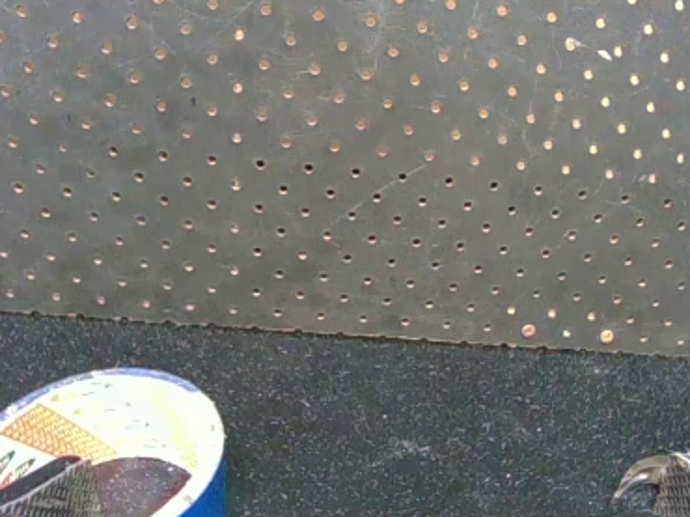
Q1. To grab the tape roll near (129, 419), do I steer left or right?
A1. Relative to the gripper, the tape roll near (129, 419) is on the left.

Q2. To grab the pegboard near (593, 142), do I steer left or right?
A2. Relative to the gripper, the pegboard near (593, 142) is on the right.

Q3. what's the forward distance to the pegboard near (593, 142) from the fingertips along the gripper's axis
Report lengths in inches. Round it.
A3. Counting only the direction the gripper points, the pegboard near (593, 142) is ahead of the jaw tips by 10 in.

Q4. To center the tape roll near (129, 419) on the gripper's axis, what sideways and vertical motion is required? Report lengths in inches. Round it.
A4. The in-plane displacement from the gripper axis to the tape roll near (129, 419) amounts to 4 in left and 4 in down.

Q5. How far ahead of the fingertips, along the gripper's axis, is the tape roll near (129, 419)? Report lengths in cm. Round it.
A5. Moving straight along its axis, the tool tip reaches the level of the tape roll near (129, 419) after 12 cm.

